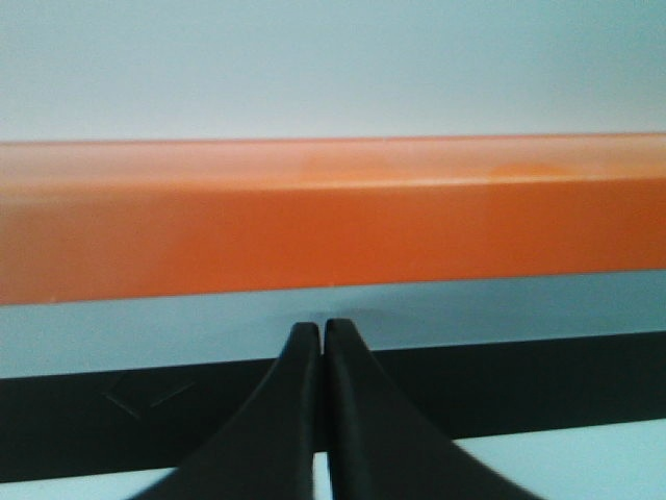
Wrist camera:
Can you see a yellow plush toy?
nope
Where in the image do you see the orange bar, and how far from the camera (in mm)?
column 333, row 214, 97 millimeters
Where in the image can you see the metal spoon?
No metal spoon in view, so I can't say.
